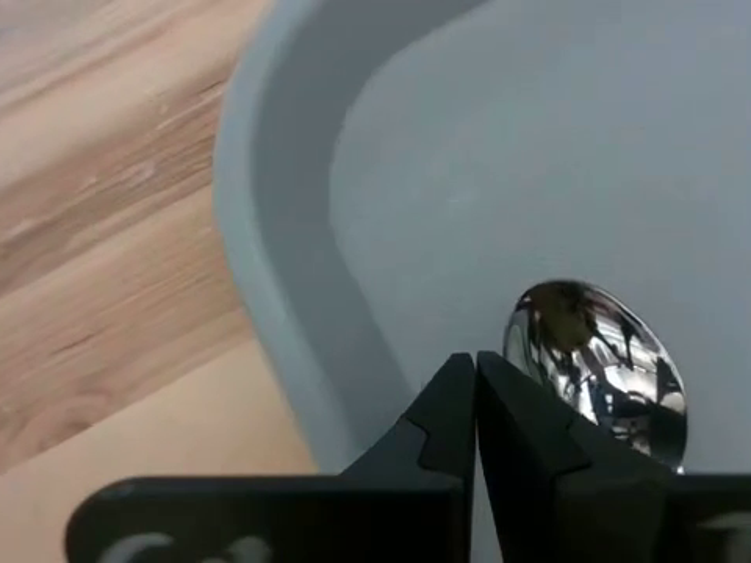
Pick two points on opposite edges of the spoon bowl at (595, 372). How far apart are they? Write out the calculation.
Real size ≈ 4.4 cm
Edges: (519, 300), (687, 419)
Size in pixels = √((687 − 519)² + (419 − 300)²) = 206 px
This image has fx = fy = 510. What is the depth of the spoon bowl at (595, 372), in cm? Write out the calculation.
Depth = focal length × real size ÷ size in pixels = 510 × 4.4 ÷ 206 = 10.9 cm
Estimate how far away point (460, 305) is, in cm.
12.5
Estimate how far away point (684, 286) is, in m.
0.121
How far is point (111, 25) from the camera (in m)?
0.149
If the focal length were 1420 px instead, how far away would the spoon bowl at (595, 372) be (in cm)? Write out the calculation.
Depth = focal length × real size ÷ size in pixels = 1420 × 4.4 ÷ 206 = 30.3 cm
